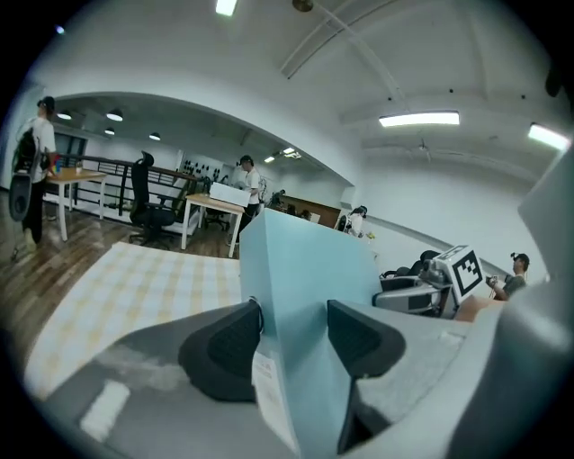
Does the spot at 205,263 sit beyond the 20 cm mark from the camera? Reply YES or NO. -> YES
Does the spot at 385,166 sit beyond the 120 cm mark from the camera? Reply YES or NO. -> YES
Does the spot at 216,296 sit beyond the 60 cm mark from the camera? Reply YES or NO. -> NO
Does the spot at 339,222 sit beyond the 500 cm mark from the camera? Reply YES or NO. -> NO
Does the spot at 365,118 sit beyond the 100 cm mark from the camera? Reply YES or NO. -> YES
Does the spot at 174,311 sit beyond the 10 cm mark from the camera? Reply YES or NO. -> YES
